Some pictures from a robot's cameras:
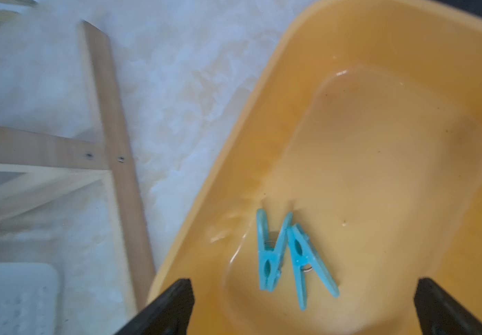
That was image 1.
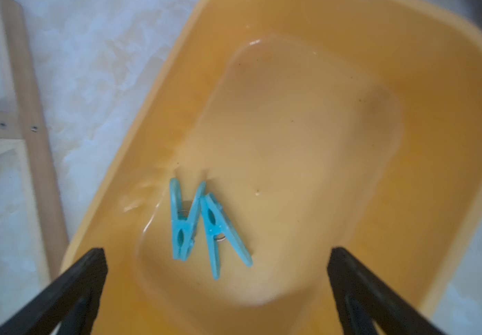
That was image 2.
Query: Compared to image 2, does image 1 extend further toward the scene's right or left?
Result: Left
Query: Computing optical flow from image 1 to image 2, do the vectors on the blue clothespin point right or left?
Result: Left
